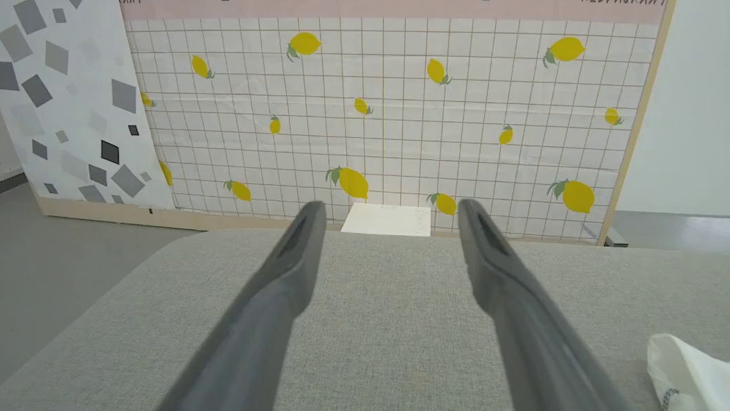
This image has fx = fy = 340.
In this picture, how far from the camera is the wood-framed panel at (x=387, y=110)? Round it.
0.85 m
If I'm looking through this camera, how far away is the spot at (x=550, y=42)? Round it.
0.72 m
how far away is the white panel at (x=54, y=75) from the spot at (x=550, y=42)
Round it.
1.32 m
camera to the white panel at (x=54, y=75) longer than camera to the spot at (x=576, y=71)? (yes/no)
Yes
distance camera the spot at (x=321, y=186)
Round it.
0.99 m
Can you measure the wood-framed panel at (x=387, y=110) to the spot at (x=674, y=119)? Round it.
0.83 m
The spot at (x=66, y=245): how much farther than the spot at (x=268, y=134)? Round it.
0.16 m
How far are the spot at (x=321, y=186) and the spot at (x=268, y=134) from each other? Round it.
0.20 m
